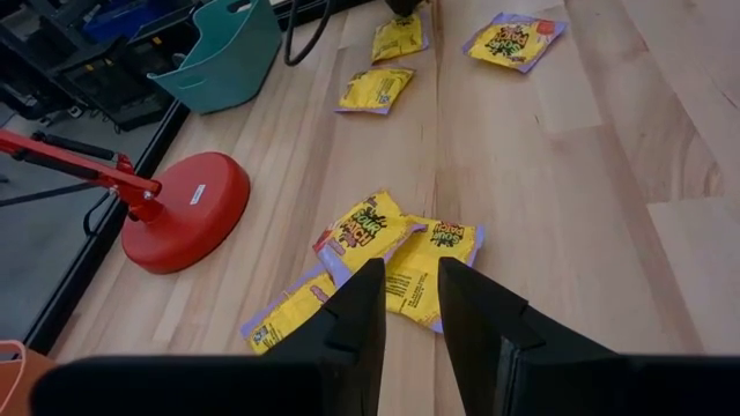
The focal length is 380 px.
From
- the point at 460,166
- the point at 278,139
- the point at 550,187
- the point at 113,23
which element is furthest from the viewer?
the point at 113,23

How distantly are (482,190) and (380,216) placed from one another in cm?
8.3

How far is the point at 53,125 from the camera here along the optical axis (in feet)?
10.929

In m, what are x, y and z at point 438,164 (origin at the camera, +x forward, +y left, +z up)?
(0.328, -0.058, 0.041)

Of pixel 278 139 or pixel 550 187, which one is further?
pixel 278 139

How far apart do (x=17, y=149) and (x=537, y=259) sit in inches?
17.12

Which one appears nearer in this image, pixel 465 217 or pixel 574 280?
pixel 574 280

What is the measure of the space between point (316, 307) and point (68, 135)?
3783 mm

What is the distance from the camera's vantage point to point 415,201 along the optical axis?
0.313m

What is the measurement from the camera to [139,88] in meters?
2.496

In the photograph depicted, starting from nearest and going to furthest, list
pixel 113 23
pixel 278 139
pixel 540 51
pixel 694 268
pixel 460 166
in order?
pixel 694 268 < pixel 460 166 < pixel 540 51 < pixel 278 139 < pixel 113 23

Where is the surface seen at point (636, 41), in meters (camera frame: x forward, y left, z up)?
(0.330, -0.236, 0.152)

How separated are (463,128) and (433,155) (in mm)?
39

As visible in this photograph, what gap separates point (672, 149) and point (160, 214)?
0.450 metres

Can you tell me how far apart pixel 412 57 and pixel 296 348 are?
1.436 ft

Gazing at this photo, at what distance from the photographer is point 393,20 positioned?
499mm

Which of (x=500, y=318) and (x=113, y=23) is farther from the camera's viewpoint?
(x=113, y=23)

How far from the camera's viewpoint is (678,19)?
0.328 metres

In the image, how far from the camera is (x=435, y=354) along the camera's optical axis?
0.236m

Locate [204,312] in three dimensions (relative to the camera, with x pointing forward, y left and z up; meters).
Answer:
(0.326, 0.147, -0.089)

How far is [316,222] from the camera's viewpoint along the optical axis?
340mm

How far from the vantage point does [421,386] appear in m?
0.227

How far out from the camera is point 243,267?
1.118 feet
